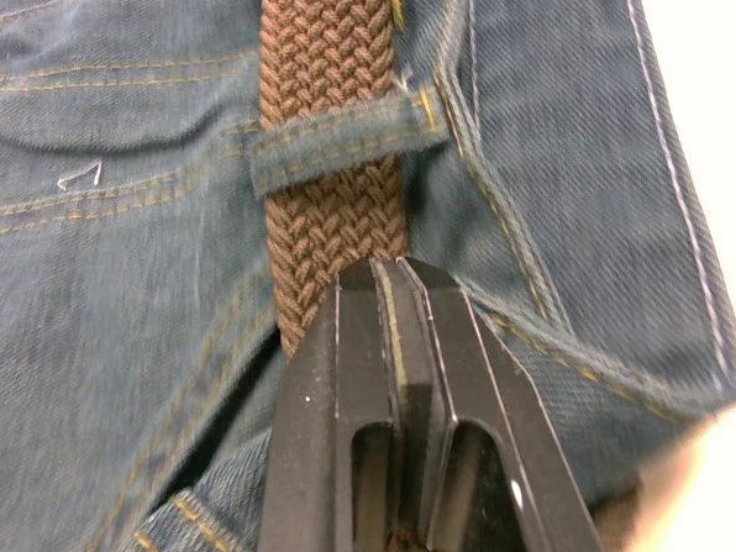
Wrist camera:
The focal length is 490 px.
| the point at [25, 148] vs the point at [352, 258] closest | the point at [352, 258] |
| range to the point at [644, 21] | 10.8 cm |
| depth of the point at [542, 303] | 8.8 cm |
